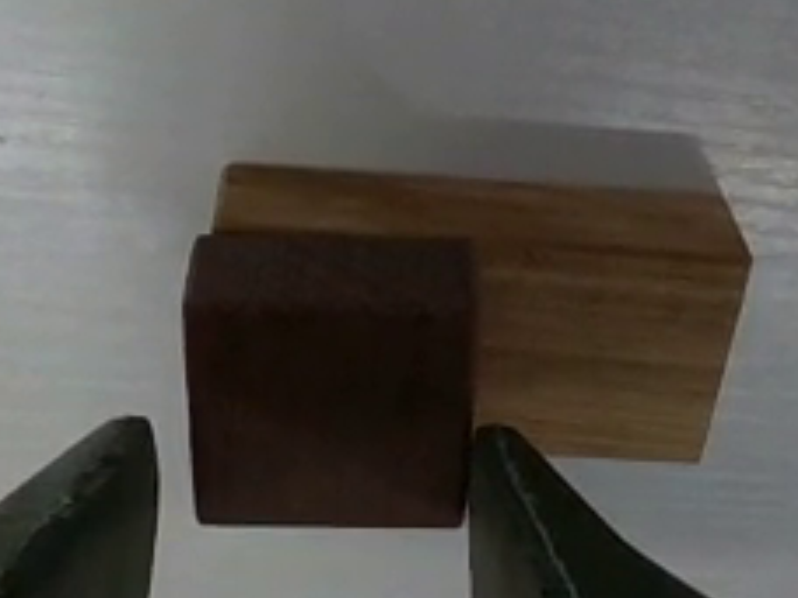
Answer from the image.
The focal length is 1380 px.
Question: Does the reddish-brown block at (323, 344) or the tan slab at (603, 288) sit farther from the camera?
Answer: The tan slab is further.

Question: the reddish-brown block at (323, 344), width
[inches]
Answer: About 1.1 in across.

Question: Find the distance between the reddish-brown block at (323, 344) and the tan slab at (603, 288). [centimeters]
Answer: 3.8 cm or so.

